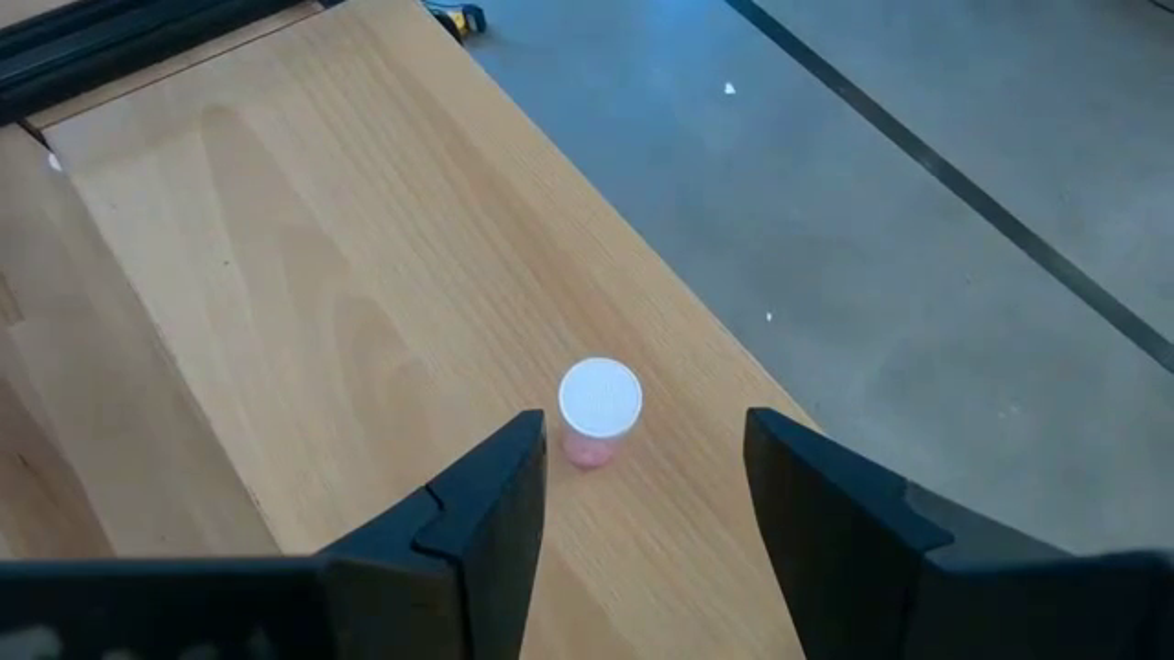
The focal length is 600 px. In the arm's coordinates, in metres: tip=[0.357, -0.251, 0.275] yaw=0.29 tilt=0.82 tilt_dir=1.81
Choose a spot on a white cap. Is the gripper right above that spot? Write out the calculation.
White cap: pixel (600, 395)
Spot straight below the gripper: (609, 533)
Offset right in the image ~ -0.007 m
Offset up in the image ~ 0.032 m
Image right, in the arm's axes = (cos(yaw), sin(yaw)) = (cos(0.29), sin(0.29)) = (0.958, 0.286)
Image up, in the arm's axes = (-sin(yaw), cos(yaw)) = (-0.286, 0.958)
Move = offset right * image right + offset up * image up = -0.007 * (0.958, 0.286) + 0.032 * (-0.286, 0.958) = (-0.016, 0.029) m
Goal = tip + move = (0.357, -0.251) + (-0.016, 0.029) = (0.341, -0.222) m
Distance to move = sqrt((-0.016)**2 + 0.029**2) = 0.033 m
Lined up (within 0.02 m)? 0.033 >= 0.02, so no
